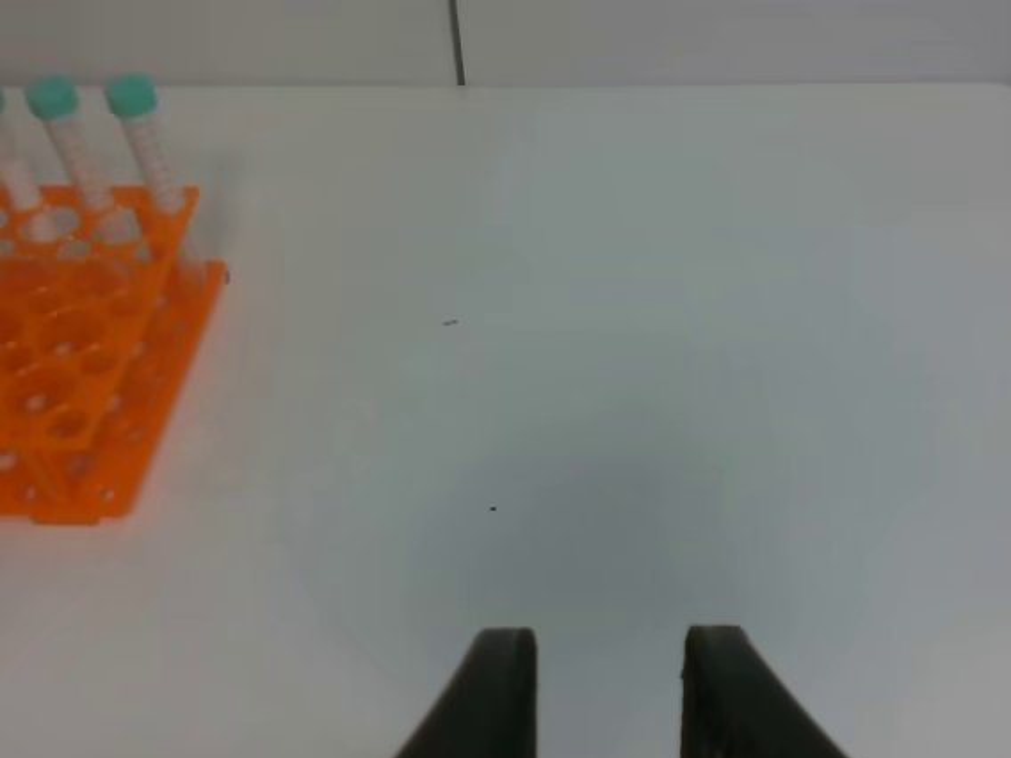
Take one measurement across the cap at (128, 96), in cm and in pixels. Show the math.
Physical span: about 2.1 cm
Edge pixels: (107, 102), (153, 90)
Apparent span = sqrt((153 - 107)^2 + (102 - 90)^2) = 48 px
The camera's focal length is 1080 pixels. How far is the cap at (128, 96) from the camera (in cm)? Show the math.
Depth = focal length * physical span / apparent span = 1080 * 2.1 / 48 = 47.2 cm
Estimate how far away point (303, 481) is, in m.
0.48
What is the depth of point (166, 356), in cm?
51.6
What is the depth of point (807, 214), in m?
0.61
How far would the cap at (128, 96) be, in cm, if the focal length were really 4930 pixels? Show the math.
Depth = focal length * physical span / apparent span = 4930 * 2.1 / 48 = 215.7 cm
